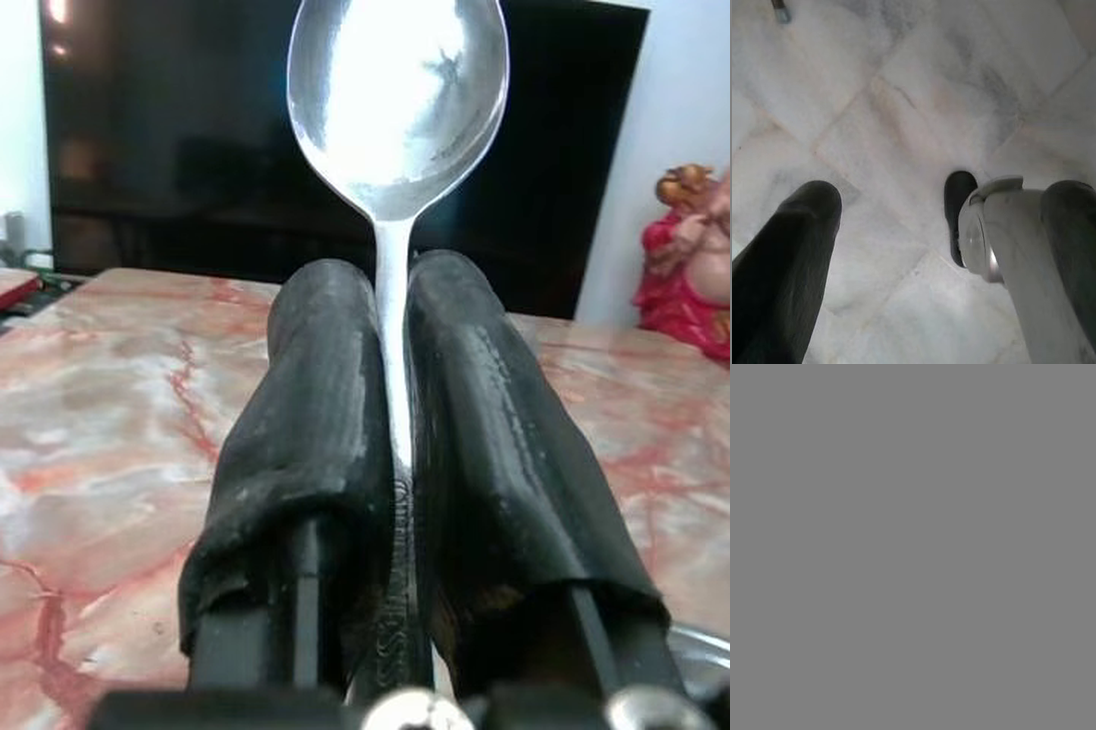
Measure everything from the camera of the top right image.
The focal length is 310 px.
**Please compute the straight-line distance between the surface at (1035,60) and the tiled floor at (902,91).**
26.2 cm

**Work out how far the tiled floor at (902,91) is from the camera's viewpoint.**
59.0 cm

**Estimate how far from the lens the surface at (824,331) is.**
63.6 cm

